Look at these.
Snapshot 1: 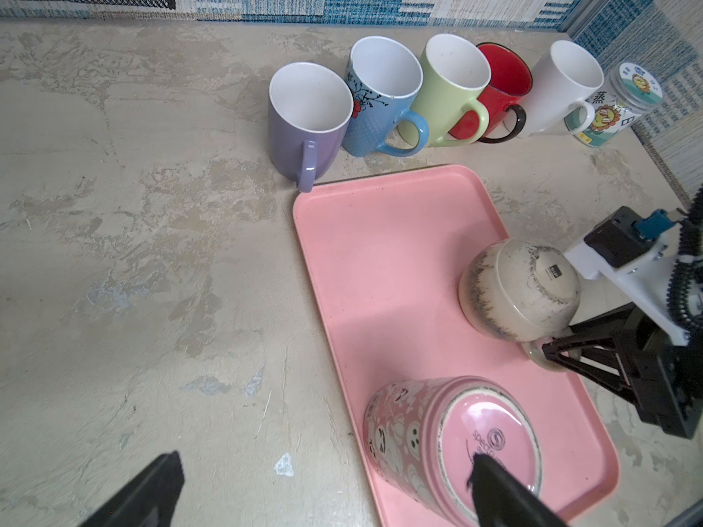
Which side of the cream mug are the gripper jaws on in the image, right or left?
left
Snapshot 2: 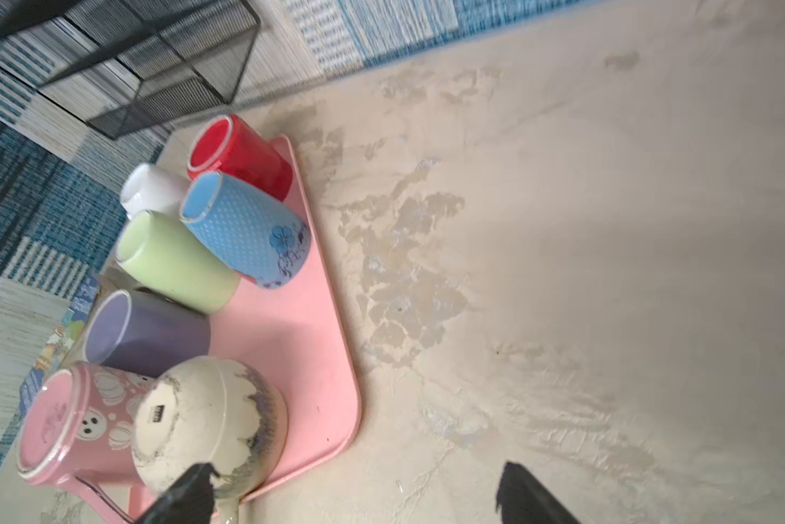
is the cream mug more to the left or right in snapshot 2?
left
